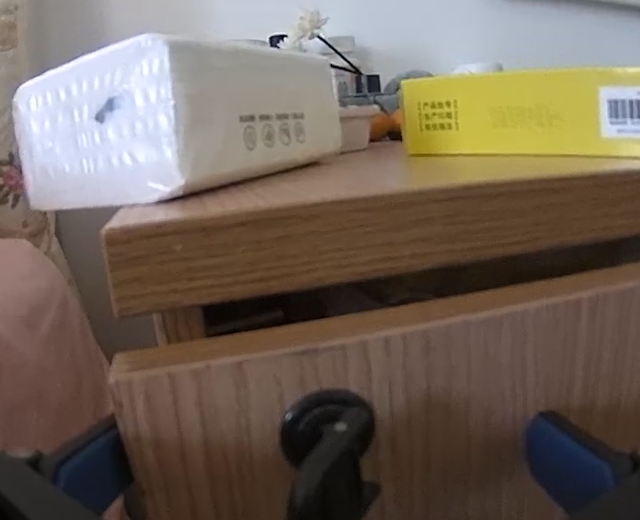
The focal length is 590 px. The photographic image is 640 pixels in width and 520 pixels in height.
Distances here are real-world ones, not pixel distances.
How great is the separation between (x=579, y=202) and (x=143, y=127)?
0.150 metres

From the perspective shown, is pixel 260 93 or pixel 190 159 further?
pixel 260 93

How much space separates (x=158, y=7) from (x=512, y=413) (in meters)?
0.557

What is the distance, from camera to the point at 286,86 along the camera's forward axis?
252 mm

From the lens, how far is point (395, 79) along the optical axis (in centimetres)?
57.1

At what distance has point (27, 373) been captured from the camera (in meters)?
0.270

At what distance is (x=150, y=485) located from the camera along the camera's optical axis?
0.395 feet

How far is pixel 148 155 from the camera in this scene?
191 millimetres

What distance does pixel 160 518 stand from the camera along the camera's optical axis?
0.122m

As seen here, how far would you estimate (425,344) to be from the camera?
129mm

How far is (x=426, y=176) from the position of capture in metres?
0.196

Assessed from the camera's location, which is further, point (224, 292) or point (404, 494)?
point (224, 292)

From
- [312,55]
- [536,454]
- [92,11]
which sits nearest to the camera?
[536,454]

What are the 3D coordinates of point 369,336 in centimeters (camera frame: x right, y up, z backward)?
(1.1, -1.7, -12.7)

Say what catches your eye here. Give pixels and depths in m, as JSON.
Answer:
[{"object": "drawer", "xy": [504, 340], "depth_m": 0.134}]

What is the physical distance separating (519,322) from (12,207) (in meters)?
0.439

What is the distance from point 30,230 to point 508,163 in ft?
1.313

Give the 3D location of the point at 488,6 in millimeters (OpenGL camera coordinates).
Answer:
(203, 311, -640)
